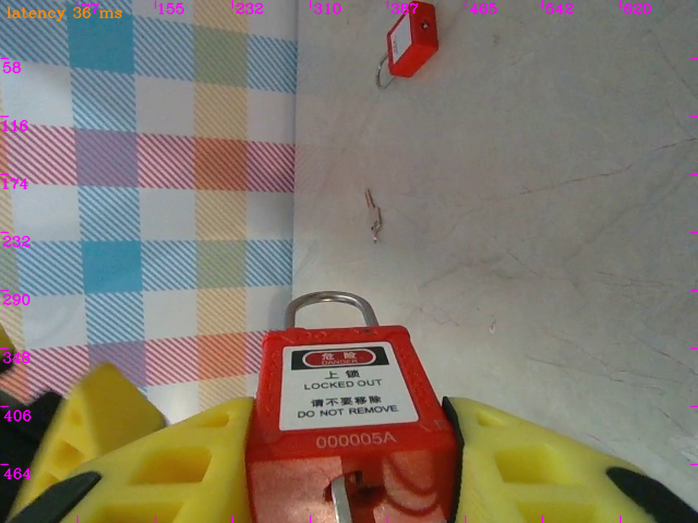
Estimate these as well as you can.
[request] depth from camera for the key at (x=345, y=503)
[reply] around 7.4 cm
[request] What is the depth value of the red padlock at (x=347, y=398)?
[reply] around 8.7 cm
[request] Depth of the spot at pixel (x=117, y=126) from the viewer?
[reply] around 66.5 cm
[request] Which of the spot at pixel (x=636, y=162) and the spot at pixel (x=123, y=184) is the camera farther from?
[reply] the spot at pixel (x=123, y=184)
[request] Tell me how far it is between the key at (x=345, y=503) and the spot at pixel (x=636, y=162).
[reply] around 19.8 cm
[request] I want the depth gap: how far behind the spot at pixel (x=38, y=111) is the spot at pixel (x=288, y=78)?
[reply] around 12.5 cm
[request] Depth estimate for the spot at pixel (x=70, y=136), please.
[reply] around 64.4 cm
